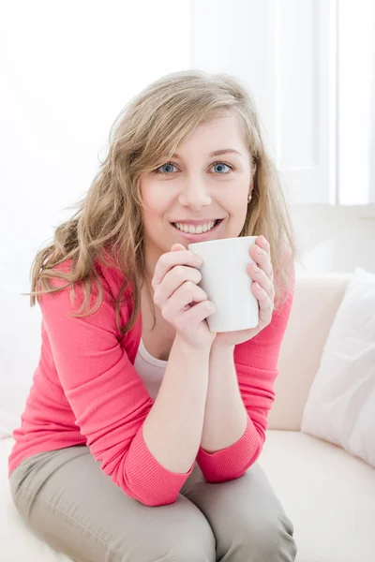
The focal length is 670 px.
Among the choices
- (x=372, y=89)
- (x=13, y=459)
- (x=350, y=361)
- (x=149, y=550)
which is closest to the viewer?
(x=149, y=550)

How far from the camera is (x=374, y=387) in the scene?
139 centimetres

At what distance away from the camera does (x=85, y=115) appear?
2.01 meters

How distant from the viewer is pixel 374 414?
1.36m

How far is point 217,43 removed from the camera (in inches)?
95.0

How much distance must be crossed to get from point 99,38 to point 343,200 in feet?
2.93

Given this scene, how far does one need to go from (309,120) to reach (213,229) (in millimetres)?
1214

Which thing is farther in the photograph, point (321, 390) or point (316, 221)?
point (316, 221)

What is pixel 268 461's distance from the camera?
1417 millimetres

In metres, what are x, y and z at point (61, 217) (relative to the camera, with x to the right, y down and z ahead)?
(-0.38, -0.19, 2.00)

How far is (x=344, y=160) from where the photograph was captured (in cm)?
204

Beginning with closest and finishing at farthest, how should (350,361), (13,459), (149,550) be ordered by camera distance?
(149,550), (13,459), (350,361)

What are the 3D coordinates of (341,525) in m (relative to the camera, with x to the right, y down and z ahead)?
(0.27, 0.43, 1.17)

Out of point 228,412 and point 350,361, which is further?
point 350,361

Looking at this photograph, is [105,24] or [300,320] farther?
[105,24]

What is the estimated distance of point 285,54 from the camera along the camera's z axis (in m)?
2.17

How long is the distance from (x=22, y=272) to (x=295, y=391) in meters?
0.83

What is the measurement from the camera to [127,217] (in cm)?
108

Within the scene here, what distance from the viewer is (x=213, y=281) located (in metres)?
0.85

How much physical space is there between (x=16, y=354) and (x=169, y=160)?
3.46 feet

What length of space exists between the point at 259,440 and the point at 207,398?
0.12 metres

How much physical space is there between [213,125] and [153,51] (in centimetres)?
133

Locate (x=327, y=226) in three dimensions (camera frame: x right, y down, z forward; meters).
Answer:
(0.48, -0.19, 2.29)
